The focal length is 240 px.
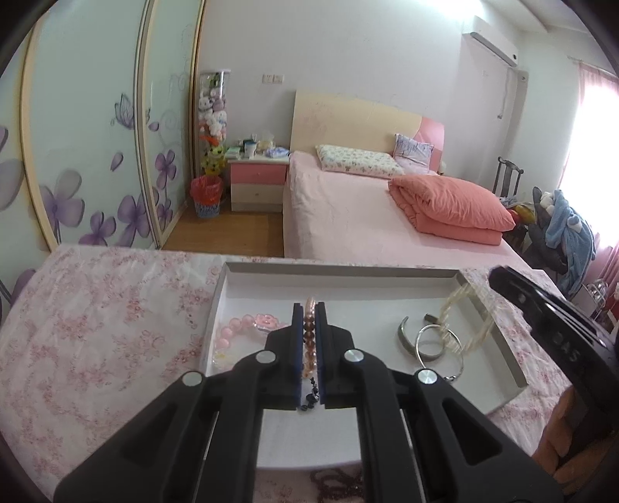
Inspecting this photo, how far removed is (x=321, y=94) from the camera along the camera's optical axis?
164.5 cm

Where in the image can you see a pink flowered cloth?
(97, 310)

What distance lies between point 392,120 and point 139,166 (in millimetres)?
2002

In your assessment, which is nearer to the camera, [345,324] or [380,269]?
[345,324]

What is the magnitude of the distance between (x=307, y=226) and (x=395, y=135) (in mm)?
1482

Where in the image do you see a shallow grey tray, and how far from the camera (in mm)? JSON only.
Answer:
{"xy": [219, 310], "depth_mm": 223}

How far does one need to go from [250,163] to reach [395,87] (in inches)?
58.26

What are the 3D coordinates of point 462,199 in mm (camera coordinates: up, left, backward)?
(270, -788, -1016)

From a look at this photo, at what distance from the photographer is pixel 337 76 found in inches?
62.78

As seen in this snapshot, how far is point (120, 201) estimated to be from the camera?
0.911 m

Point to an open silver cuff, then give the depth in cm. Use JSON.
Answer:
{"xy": [404, 337], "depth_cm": 22.9}

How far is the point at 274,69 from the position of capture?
1.516 m

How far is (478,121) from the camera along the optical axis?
1.842m

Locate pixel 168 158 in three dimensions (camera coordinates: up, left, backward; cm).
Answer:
(66.9, 99.3, -137.7)

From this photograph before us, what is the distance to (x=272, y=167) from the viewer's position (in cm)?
169.8

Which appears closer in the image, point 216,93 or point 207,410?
point 207,410

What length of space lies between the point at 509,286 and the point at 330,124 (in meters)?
2.003

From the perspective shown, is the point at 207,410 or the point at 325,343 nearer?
the point at 207,410

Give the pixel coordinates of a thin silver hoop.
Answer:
(437, 343)

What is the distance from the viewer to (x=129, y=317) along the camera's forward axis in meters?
0.205

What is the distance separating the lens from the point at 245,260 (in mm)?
265
